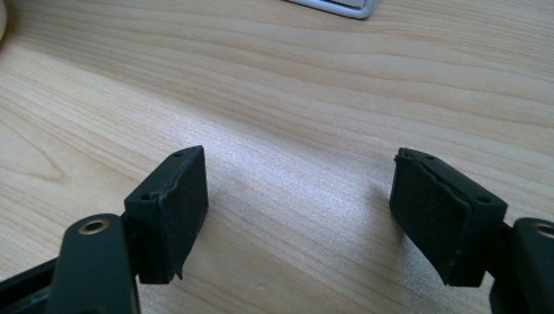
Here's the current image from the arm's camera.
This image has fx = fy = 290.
How far does the spot at <392, 155> lie from the point of view of this shot?
(A) 30.0 cm
(B) 7.3 cm
(C) 11.7 cm
(D) 18.7 cm
Answer:
C
Does the spot at <85, 136> or the spot at <197, 232> sit farther from the camera?
(A) the spot at <197, 232>
(B) the spot at <85, 136>
Answer:
B
does the spot at <41, 151> sit closer to the lens than the spot at <463, 194> does
(A) No
(B) Yes
Answer:
A
So is the spot at <375, 211> further from the camera than 4.6 cm, would you say?
(A) Yes
(B) No
Answer:
A
What's the z-distance of the spot at <401, 168> from the camera?
(A) 8.8 cm
(B) 16.2 cm
Answer:
A
